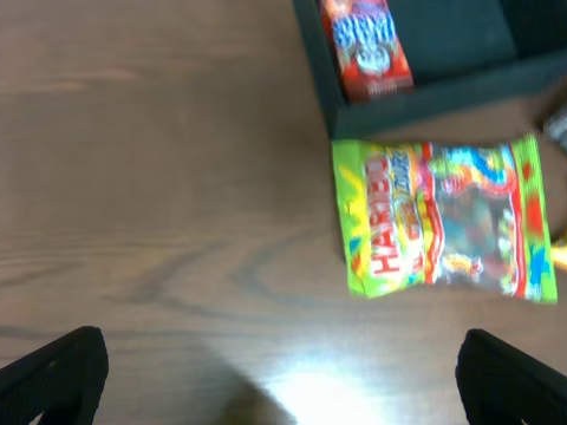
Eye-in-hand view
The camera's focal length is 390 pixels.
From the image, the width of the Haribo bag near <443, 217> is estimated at 12 cm.
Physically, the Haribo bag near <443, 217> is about 17 cm in length.
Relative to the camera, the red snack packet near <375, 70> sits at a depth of 32 cm.
